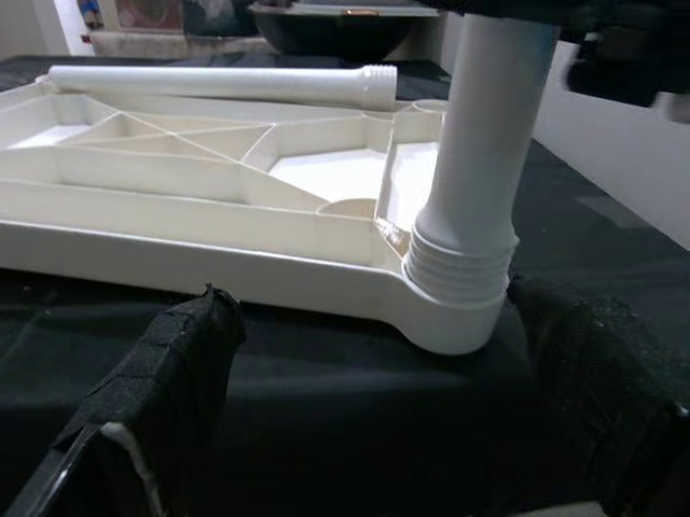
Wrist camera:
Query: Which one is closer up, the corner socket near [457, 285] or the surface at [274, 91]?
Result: The corner socket near [457, 285].
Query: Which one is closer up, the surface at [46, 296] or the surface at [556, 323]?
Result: The surface at [556, 323].
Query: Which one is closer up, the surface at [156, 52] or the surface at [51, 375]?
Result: The surface at [51, 375].
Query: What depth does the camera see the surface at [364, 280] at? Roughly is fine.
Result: Roughly 22 cm.
